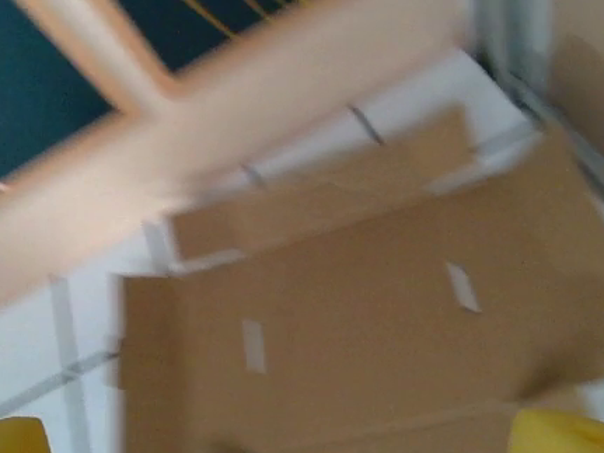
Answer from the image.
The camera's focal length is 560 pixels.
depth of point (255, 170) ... 46.4 cm.
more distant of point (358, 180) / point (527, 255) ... Point (358, 180).
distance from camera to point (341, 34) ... 40.1 cm.
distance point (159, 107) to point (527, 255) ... 26.5 cm.
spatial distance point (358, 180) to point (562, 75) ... 16.0 cm.
